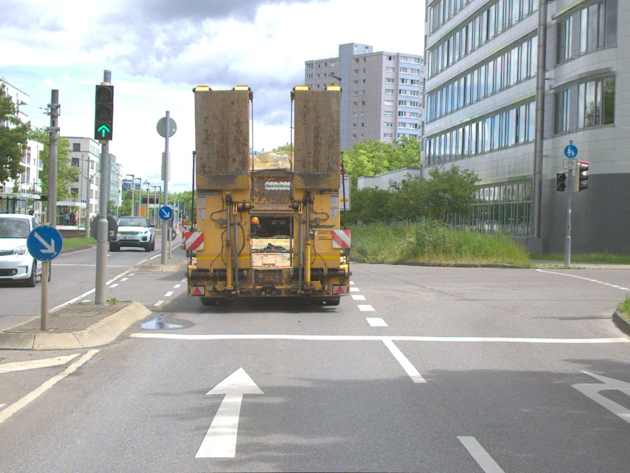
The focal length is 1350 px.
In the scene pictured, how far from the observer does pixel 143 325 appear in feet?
59.1

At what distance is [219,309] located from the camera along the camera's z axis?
22197 mm

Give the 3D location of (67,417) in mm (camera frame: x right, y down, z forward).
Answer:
(-1848, 1344, 10077)

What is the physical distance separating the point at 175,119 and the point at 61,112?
116 feet

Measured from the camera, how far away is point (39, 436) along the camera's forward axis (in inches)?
365

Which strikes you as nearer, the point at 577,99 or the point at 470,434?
the point at 470,434

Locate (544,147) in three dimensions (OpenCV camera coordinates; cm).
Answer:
(1154, -445, 6791)

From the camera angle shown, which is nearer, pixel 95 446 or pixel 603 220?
pixel 95 446

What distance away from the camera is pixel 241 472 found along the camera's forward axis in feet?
26.3

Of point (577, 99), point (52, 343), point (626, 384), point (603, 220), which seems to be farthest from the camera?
point (577, 99)

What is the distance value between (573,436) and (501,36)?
236ft

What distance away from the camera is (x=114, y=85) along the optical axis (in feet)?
65.1

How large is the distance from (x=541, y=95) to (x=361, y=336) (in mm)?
52474

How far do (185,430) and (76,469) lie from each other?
159cm

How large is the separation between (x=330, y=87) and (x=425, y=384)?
8.87 meters

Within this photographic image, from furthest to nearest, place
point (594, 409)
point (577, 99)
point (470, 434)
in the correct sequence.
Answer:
point (577, 99)
point (594, 409)
point (470, 434)

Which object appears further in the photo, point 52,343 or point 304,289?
point 304,289

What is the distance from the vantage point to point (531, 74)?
2810 inches

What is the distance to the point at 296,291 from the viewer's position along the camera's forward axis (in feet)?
67.2

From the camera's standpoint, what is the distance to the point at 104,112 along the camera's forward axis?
19.8 meters

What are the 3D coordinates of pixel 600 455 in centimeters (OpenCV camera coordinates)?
(186, 142, 883)

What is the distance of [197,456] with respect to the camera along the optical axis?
8.62m

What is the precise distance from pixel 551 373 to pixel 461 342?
3.10m
